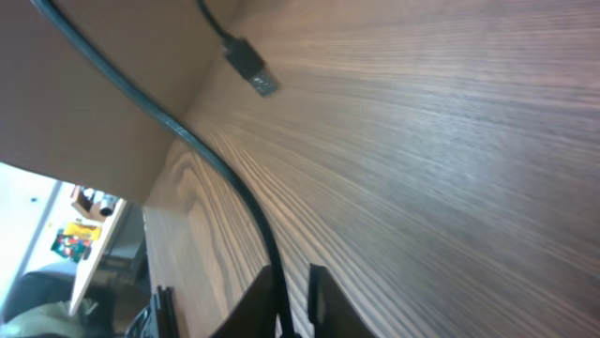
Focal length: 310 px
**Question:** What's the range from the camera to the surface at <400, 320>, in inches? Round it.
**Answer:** 7

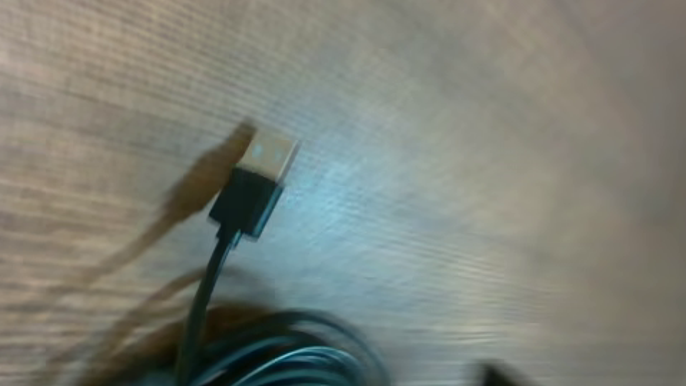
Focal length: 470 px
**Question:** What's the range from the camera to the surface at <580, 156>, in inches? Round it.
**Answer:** 11

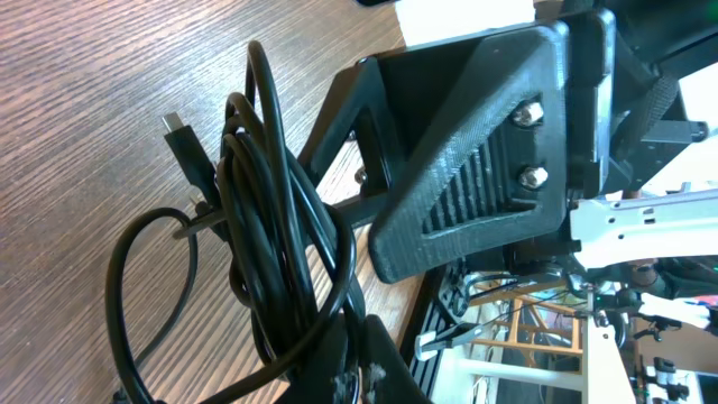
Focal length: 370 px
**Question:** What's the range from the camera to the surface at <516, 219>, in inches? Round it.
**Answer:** 4

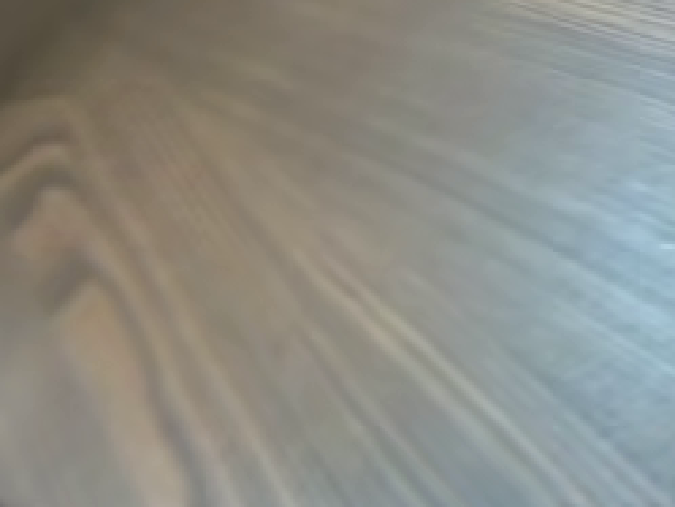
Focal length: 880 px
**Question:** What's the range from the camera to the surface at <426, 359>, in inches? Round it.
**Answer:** 13

